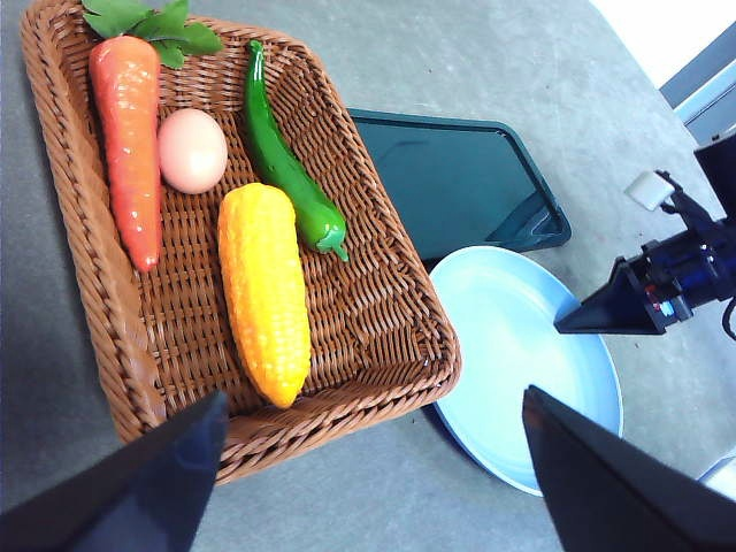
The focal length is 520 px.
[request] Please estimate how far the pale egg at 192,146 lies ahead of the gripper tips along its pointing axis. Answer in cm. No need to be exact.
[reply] 23 cm
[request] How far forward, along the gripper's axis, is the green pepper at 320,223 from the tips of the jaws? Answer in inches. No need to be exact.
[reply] 9 in
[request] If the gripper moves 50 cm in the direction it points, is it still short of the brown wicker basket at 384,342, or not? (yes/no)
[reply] no
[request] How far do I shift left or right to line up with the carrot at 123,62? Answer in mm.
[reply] left by 148 mm
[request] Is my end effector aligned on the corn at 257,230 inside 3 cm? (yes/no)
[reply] no
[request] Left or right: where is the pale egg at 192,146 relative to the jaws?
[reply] left
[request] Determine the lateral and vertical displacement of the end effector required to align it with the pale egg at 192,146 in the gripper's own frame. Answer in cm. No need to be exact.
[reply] left by 11 cm / up by 3 cm
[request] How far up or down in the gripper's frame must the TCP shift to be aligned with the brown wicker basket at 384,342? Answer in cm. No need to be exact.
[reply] down by 9 cm
